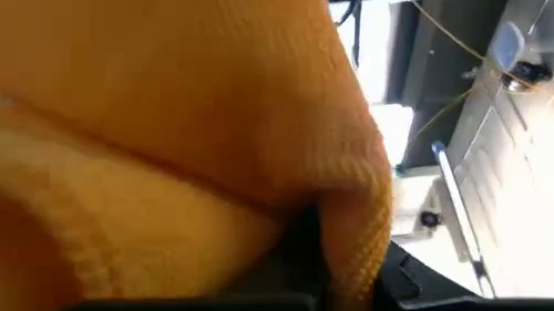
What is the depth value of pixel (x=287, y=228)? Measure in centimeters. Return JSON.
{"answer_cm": 9.5}

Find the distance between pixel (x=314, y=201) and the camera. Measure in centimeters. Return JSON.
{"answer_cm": 8.7}

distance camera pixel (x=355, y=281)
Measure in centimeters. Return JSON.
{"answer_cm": 7.0}

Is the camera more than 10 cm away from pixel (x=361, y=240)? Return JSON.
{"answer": false}

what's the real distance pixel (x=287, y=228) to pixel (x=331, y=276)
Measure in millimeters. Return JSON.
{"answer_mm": 25}

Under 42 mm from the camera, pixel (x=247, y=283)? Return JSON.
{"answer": false}

